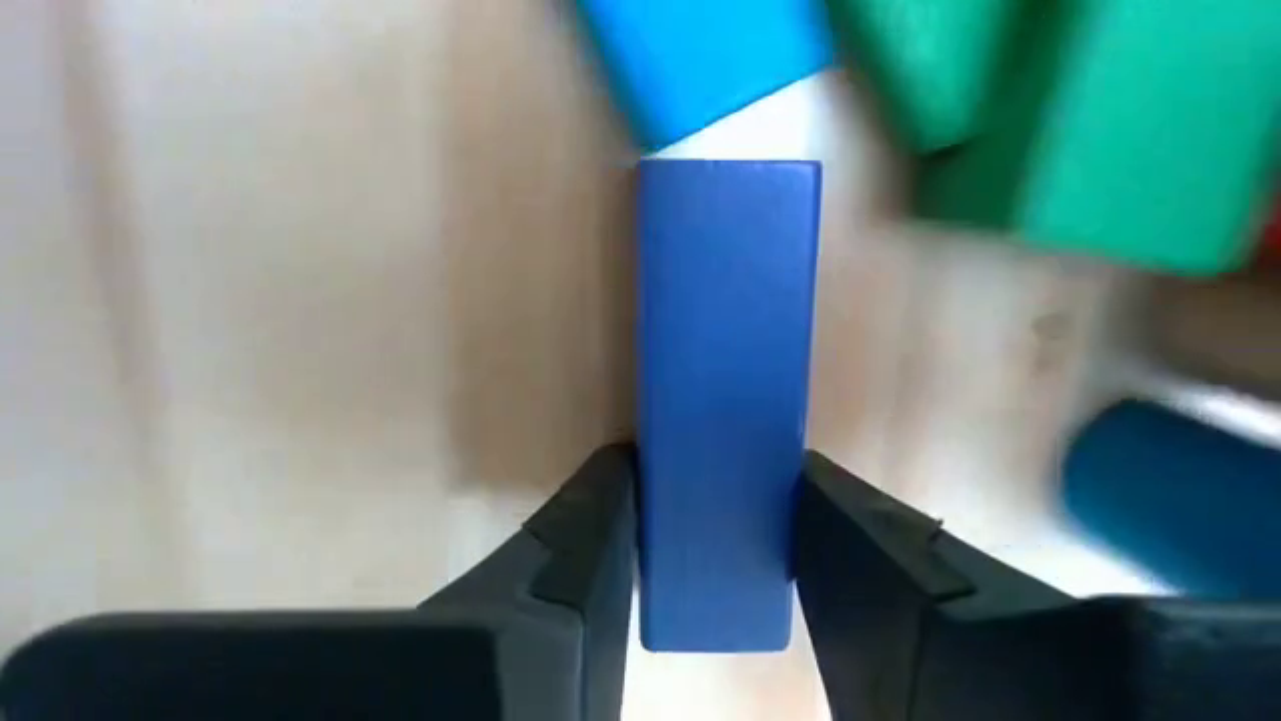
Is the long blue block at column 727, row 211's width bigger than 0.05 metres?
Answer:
no
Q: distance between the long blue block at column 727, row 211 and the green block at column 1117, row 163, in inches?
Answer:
1.9 inches
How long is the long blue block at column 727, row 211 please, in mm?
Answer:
73 millimetres
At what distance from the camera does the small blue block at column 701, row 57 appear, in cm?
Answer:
8.1 centimetres
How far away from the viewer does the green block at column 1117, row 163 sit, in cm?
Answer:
7.7 centimetres
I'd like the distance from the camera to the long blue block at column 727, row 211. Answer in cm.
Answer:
8.4 centimetres
